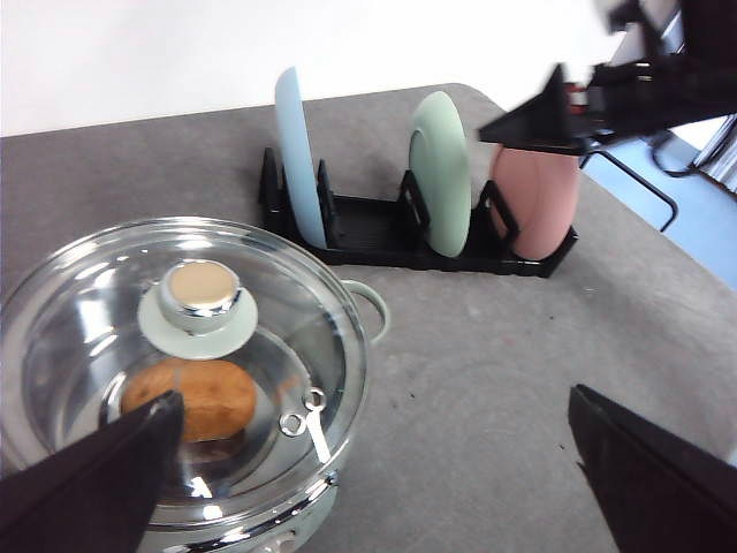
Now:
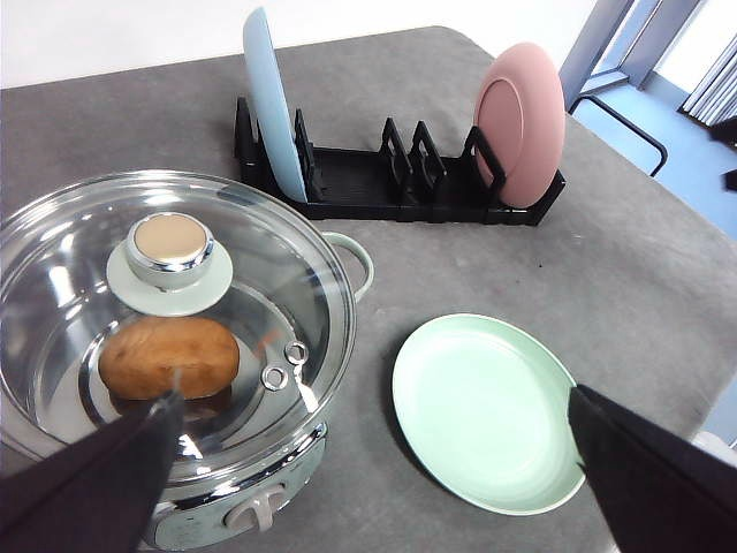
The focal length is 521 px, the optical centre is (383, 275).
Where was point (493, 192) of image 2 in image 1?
[506, 244]
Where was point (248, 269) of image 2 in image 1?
[270, 315]
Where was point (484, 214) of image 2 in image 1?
[497, 265]
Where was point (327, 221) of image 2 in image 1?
[344, 267]
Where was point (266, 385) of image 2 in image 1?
[283, 430]
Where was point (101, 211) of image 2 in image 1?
[136, 253]
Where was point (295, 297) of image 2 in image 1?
[313, 344]
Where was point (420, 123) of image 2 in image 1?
hidden
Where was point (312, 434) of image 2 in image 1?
[325, 482]
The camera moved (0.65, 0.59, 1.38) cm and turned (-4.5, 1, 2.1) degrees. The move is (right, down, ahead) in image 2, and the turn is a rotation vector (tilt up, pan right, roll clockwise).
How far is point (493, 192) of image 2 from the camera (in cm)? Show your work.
Same point in image 1: (506, 244)
Lens distortion: small
Corrected for the turn = (506, 244) rotated by (4.5, -1, -2.1) degrees = (495, 199)
Shift in y = 199 - 192 = 7 px, too small to triangulate
Estimated depth ~ 68.3 cm
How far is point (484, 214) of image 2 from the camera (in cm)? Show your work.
Same point in image 1: (497, 265)
Lens distortion: small
Corrected for the turn = (497, 265) rotated by (4.5, -1, -2.1) degrees = (487, 220)
Shift in y = 220 - 214 = 6 px, too small to triangulate
Estimated depth ~ 69.9 cm
